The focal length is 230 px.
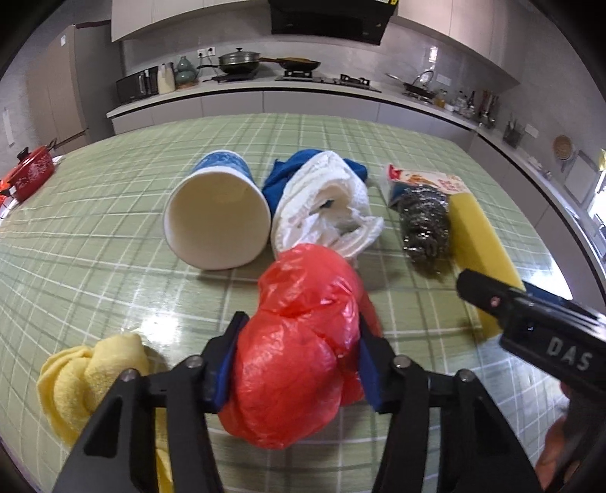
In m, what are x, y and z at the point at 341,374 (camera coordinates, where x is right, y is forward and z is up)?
(0.019, 0.089, -0.048)

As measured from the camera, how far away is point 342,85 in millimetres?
1128

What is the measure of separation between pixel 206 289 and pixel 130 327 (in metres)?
0.059

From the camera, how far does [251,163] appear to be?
24.7 cm

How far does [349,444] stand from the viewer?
85mm

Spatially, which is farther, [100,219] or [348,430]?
[100,219]

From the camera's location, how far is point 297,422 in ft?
0.239

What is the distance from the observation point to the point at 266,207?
0.127 m

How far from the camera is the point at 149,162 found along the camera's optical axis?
261 millimetres

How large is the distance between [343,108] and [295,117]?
109.5 centimetres

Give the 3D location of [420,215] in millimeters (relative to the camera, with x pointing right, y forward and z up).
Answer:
(90, 148, 32)

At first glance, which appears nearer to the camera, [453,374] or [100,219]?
[453,374]

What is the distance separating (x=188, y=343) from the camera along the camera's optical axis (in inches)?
4.54

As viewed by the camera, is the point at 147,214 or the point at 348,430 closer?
the point at 348,430

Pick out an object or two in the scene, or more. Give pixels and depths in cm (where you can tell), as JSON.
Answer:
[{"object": "yellow cloth", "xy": [87, 383]}, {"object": "green checked table", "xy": [95, 235]}, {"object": "crumpled red plastic bag", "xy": [299, 353], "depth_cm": 7.9}, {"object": "blue cloth", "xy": [296, 164]}, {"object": "tipped blue-and-white paper cup", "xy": [216, 224], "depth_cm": 12.9}, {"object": "red pot", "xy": [28, 173]}]

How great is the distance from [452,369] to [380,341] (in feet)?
0.234

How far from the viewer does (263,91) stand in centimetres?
112.5

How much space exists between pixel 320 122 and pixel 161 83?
152.1 cm
